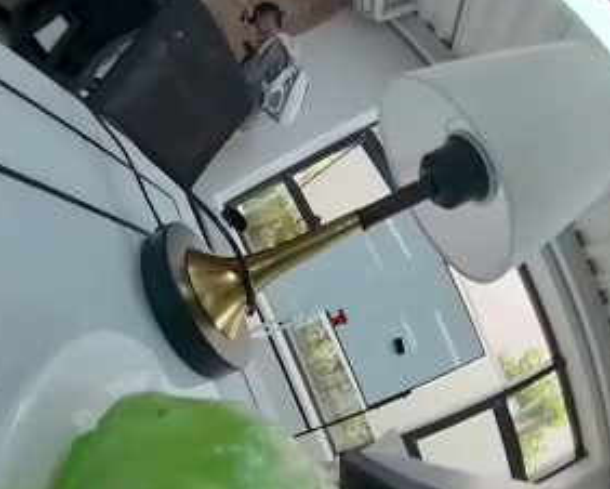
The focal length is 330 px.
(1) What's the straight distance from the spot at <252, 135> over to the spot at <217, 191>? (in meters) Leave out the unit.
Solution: 0.6
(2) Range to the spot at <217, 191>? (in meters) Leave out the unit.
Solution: 2.9
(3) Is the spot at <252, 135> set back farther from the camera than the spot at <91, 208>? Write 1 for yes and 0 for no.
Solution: 1
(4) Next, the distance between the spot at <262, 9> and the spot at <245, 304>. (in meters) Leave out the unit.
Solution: 2.6
